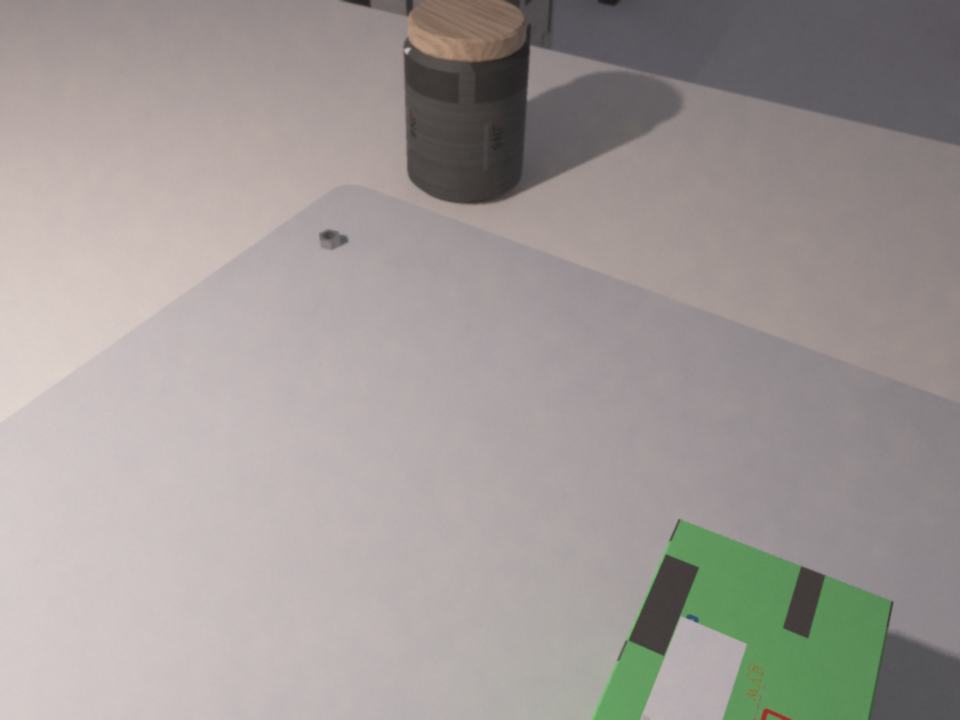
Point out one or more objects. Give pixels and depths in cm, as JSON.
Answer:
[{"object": "jar", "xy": [465, 98], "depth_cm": 59.6}]

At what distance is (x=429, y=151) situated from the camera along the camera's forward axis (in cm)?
63.0

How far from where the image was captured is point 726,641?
0.982 feet

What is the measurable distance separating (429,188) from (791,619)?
422 millimetres

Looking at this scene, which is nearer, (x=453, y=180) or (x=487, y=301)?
(x=487, y=301)

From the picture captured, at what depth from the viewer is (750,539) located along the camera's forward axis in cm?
44.1

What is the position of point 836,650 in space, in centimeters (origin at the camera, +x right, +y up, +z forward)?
(11.4, -9.3, 29.8)

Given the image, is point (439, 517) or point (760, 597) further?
point (439, 517)

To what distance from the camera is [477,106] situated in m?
0.600

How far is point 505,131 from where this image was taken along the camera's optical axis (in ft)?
2.041

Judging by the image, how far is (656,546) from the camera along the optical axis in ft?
1.432

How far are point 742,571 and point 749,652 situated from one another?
31 millimetres

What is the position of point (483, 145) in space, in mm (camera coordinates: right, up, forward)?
(2, 143, 620)

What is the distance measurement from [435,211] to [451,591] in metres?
0.310

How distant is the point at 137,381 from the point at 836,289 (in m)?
0.425

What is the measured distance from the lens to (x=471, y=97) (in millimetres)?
596

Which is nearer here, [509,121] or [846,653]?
[846,653]

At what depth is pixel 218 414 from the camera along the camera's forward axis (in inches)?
19.44
